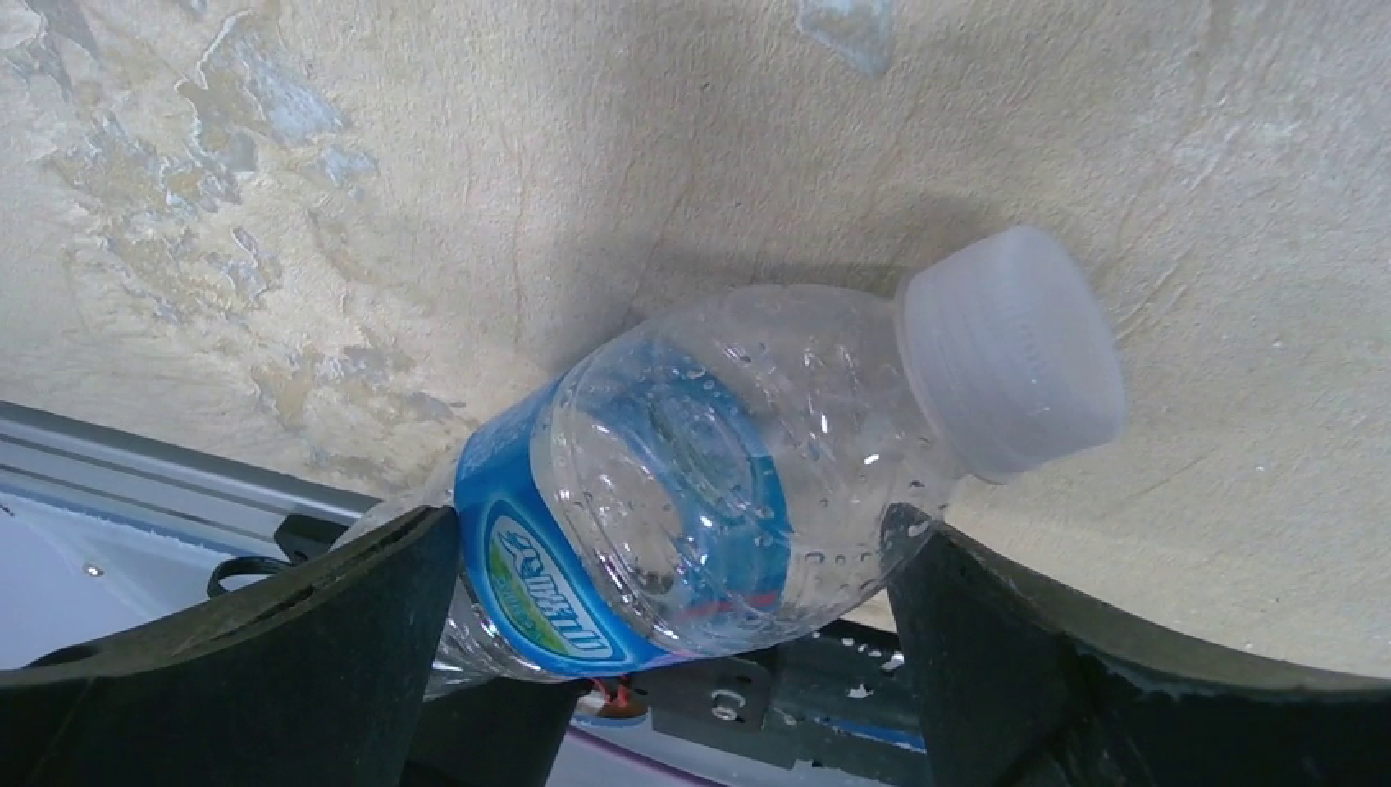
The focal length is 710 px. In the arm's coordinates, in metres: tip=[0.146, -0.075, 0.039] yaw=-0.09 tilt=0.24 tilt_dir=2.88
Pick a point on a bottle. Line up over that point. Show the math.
Bottle: pixel (702, 492)
Where the gripper would land: (706, 407)
Offset right in the picture ≈ 0.011 m
Offset up in the picture ≈ 0.034 m (measured in the arm's xy plane; from this camera angle, the point appears below the landing spot)
Picture right, in the arm's axes = (cos(yaw), sin(yaw)) = (cos(-0.09), sin(-0.09)) = (0.996, -0.090)
Picture up, in the arm's axes = (-sin(yaw), cos(yaw)) = (0.090, 0.996)
Move = offset right × picture right + offset up × picture up = 0.011 × (0.996, -0.090) + 0.034 × (0.090, 0.996) = (0.014, 0.033) m
New position = tip + move = (0.146, -0.075) + (0.014, 0.033) = (0.160, -0.042) m
Distance to move = √(0.014² + 0.033²) = 0.036 m
Lined up already (within 0.02 m)? 0.036 ≥ 0.02, so no
